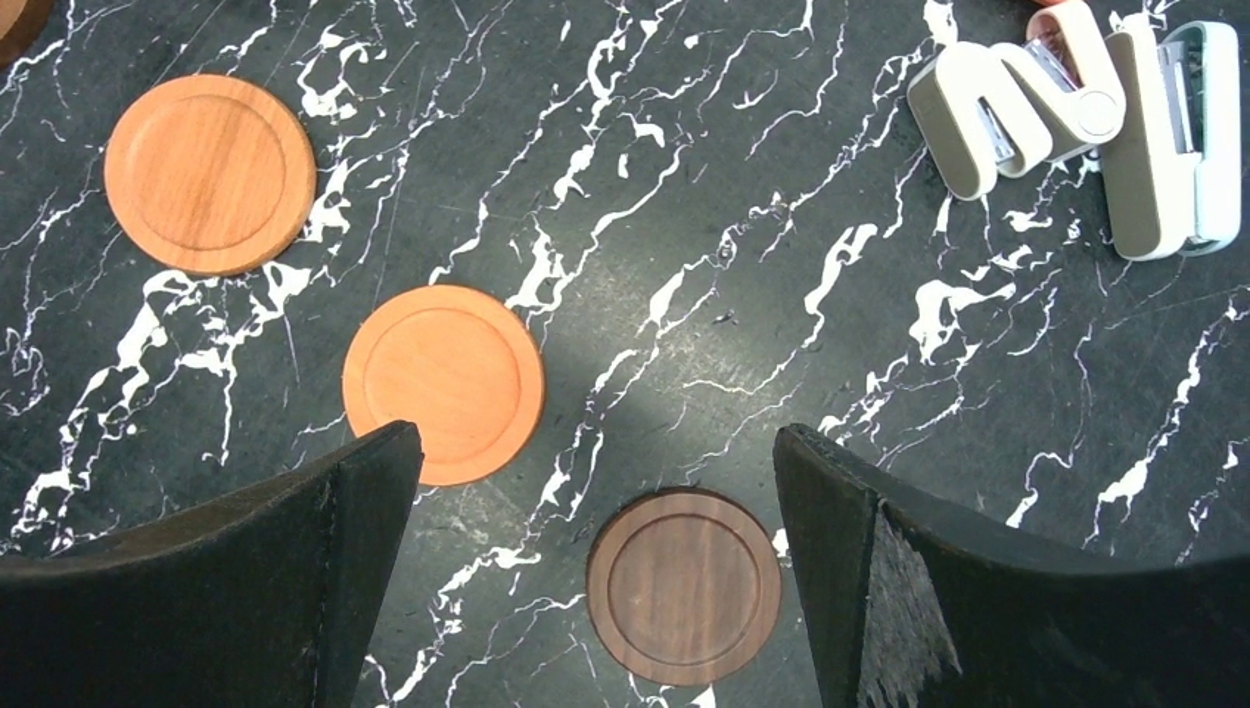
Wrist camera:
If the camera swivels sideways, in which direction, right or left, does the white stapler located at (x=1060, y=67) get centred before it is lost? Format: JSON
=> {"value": "right"}
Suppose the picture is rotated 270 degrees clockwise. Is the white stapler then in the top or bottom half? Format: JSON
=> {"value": "top"}
